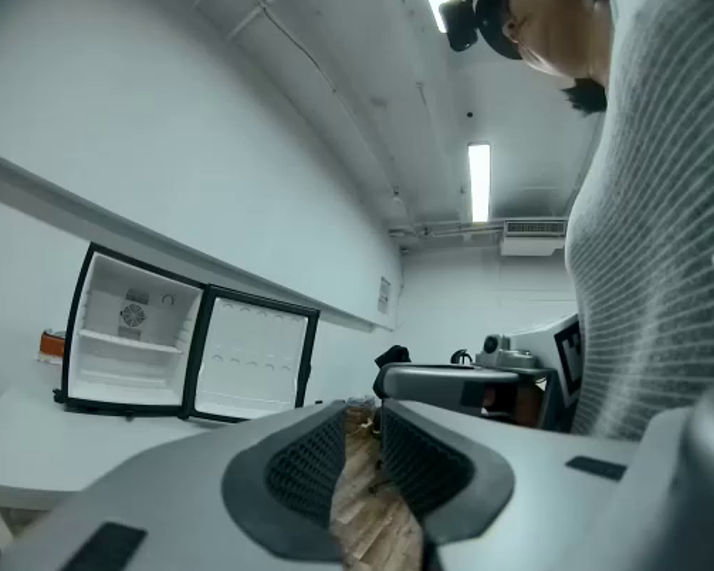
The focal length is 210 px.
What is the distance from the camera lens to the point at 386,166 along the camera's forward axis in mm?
2397

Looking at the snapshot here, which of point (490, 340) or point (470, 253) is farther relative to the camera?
point (470, 253)

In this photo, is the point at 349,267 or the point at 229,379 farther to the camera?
the point at 349,267

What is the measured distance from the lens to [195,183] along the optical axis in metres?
1.09

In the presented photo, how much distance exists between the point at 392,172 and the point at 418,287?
6.992ft

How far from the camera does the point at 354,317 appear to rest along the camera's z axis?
2.75 m

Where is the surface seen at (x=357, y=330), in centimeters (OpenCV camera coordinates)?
(-0.1, 60.5, 285.5)

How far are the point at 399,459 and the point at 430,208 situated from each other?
3.57m

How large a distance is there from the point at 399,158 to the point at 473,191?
3.266 ft

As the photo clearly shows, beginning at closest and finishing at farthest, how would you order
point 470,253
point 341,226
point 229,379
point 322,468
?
point 322,468 < point 229,379 < point 341,226 < point 470,253

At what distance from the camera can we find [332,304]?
7.632 feet

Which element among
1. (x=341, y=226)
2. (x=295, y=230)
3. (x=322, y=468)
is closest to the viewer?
(x=322, y=468)

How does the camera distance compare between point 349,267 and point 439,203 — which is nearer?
point 349,267

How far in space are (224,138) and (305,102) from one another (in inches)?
40.53

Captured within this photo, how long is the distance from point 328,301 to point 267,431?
2.21 m

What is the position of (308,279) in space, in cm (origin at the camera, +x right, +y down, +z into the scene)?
(-45.3, -6.1, 199.5)

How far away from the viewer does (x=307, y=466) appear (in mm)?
71

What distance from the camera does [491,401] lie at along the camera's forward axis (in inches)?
6.23

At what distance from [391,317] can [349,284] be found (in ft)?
4.58

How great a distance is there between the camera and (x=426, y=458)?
0.07 meters

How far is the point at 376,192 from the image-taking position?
2867 mm

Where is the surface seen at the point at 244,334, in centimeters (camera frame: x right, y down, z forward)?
(-39.4, 16.9, 69.5)

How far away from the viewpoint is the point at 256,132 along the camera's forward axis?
1.43m
